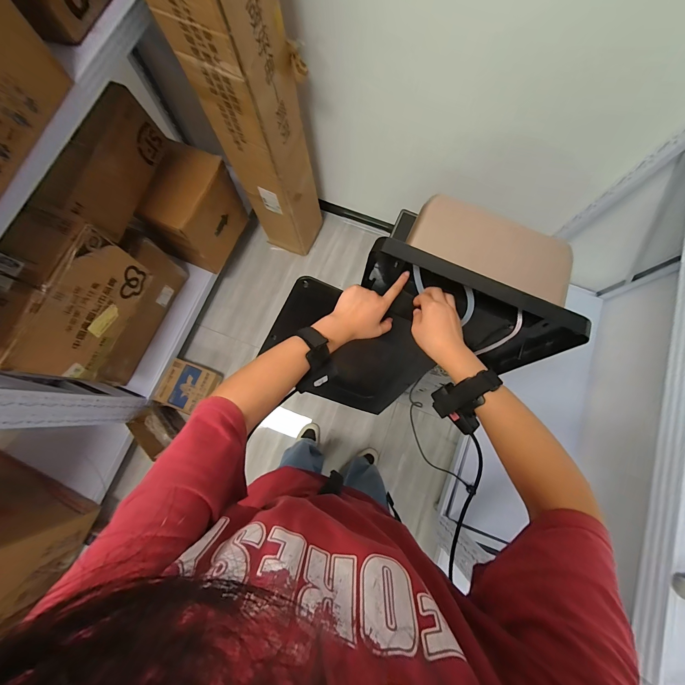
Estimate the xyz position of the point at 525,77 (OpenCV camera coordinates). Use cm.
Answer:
(62.9, -90.8, 106.3)

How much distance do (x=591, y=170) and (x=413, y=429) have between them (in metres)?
1.212

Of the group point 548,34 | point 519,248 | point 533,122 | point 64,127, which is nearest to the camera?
point 519,248

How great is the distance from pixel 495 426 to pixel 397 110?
4.470ft

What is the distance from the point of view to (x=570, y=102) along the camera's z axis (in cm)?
105.7

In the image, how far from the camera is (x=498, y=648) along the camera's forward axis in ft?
0.738

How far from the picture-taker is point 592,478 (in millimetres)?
1259

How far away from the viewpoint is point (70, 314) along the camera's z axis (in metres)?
0.846

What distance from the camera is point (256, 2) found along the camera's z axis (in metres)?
0.661

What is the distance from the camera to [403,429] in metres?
1.431

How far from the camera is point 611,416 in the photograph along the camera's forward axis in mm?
1230

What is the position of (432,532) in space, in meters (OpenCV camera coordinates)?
(0.367, 0.771, 1.262)

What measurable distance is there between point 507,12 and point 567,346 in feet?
3.831

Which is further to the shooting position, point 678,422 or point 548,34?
point 548,34

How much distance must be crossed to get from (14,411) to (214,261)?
31.81 inches

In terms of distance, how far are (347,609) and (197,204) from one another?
49.23 inches

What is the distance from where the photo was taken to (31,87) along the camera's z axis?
57.8 cm

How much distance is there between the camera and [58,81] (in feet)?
2.038

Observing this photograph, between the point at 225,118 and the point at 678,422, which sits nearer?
the point at 678,422

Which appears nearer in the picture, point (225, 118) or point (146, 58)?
point (225, 118)

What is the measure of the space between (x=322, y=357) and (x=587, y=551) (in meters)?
0.337

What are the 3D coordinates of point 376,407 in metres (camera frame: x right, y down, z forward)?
(0.082, 0.156, 0.742)

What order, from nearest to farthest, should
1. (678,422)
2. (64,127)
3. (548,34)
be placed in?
(678,422)
(64,127)
(548,34)
